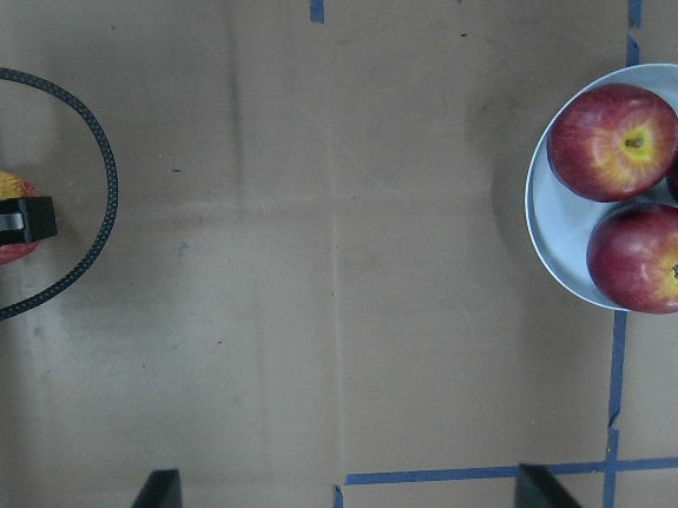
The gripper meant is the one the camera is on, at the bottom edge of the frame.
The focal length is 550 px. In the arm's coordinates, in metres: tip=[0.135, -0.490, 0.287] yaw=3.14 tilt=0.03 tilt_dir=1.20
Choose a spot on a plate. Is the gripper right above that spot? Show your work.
Plate: at (563, 218)
Going straight down, the gripper lands at: (324, 310)
Gap right in the image ≈ 0.188 m
Gap up in the image ≈ 0.072 m
Image right, in the arm's axes = (cos(yaw), sin(yaw)) = (cos(3.14), sin(3.14)) = (-1.000, 0.002)
Image up, in the arm's axes = (-sin(yaw), cos(yaw)) = (-0.002, -1.000)
Move = gap right * image right + gap up * image up = 0.188 * (-1.000, 0.002) + 0.072 * (-0.002, -1.000) = (-0.188, -0.072) m
Goal = tip + move = (0.135, -0.490) + (-0.188, -0.072) = (-0.053, -0.562) m
Distance to move = sqrt((-0.188)^2 + (-0.072)^2) = 0.201 m
Lined up (within 0.02 m)? 0.201 >= 0.02, so no
